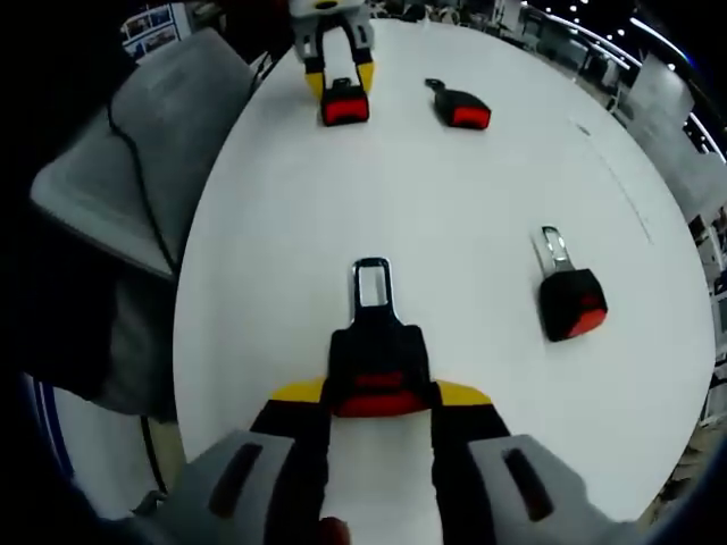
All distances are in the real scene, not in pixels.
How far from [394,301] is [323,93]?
0.772 feet

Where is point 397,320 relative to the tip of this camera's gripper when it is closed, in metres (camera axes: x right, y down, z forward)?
(0.010, -0.038, 0.004)

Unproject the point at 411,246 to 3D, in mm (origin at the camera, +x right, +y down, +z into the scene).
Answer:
(27, -20, 158)

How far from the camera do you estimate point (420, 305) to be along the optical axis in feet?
0.468

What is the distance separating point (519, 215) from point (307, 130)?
226mm

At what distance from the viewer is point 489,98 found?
0.259m

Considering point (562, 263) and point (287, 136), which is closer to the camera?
point (562, 263)

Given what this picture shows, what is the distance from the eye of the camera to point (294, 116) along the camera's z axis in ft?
0.767

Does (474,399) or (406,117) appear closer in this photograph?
(474,399)

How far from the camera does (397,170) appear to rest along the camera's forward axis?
0.187m

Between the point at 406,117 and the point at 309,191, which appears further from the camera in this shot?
the point at 406,117

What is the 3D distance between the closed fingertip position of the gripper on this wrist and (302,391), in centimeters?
5.1

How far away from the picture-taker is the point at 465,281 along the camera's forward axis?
0.148 m

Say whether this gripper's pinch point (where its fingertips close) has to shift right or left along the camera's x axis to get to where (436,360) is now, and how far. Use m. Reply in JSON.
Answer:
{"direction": "right", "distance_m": 0.034}

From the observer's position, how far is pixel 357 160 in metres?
0.193

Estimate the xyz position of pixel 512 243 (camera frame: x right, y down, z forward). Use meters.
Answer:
(0.107, -0.026, 0.158)

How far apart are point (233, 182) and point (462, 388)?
24.4cm

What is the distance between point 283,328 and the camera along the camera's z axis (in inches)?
5.46

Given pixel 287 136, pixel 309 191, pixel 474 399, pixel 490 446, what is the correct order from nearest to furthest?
1. pixel 490 446
2. pixel 474 399
3. pixel 309 191
4. pixel 287 136

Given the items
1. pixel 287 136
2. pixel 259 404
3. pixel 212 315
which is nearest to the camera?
pixel 259 404

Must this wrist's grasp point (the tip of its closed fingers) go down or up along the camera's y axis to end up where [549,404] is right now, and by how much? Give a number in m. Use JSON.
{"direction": "down", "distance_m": 0.025}

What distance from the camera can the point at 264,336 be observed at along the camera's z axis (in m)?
0.137

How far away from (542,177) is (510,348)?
0.184m

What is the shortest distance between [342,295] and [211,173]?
0.683 feet

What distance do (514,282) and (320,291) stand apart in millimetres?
131

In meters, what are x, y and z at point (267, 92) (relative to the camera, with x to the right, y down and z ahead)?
(-0.171, -0.305, 0.281)

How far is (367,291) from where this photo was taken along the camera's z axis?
14.6 centimetres
